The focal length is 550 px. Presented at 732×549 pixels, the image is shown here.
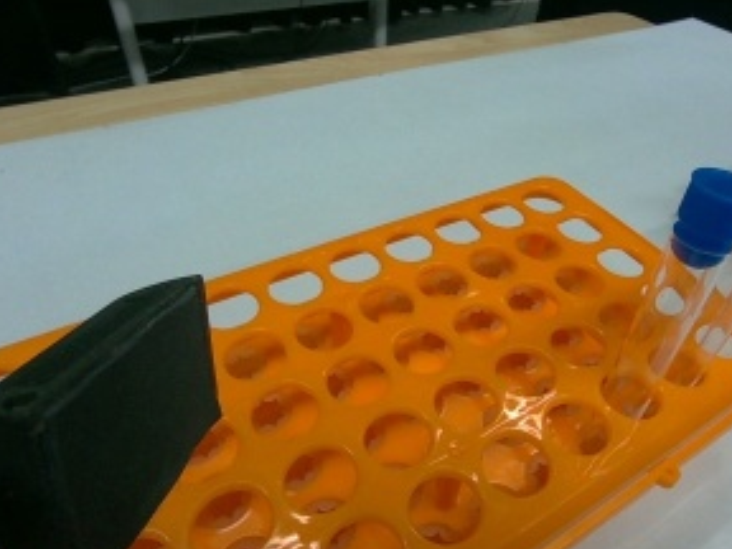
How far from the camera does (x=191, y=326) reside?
0.081 m

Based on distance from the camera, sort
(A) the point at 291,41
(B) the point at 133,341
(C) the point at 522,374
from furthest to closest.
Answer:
1. (A) the point at 291,41
2. (C) the point at 522,374
3. (B) the point at 133,341

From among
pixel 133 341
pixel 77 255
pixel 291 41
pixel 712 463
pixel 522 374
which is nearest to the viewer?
pixel 133 341

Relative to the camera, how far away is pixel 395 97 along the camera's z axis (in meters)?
0.408

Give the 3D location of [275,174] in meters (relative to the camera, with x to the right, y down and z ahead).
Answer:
(-0.051, -0.059, 0.329)

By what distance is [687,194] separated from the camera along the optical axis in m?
0.120

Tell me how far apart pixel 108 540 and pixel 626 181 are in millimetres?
340

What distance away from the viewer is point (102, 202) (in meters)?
0.307

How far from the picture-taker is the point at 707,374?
0.528 feet

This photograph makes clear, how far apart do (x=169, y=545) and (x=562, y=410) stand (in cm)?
10.7

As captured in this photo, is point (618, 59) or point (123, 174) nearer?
point (123, 174)

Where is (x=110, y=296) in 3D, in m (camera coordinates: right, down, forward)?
(-0.111, 0.010, 0.256)

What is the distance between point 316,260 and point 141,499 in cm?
13.2

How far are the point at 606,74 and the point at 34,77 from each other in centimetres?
153.5

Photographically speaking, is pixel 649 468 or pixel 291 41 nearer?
pixel 649 468

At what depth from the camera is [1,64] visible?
153.4cm

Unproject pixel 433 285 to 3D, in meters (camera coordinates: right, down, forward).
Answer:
(0.025, 0.004, 0.198)

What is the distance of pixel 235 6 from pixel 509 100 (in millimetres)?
1477

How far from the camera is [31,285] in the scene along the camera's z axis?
0.260m

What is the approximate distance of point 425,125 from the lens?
37.7 centimetres

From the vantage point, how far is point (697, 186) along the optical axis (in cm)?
11.6

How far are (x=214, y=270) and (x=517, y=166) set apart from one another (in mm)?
193

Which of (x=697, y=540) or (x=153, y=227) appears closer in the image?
(x=697, y=540)
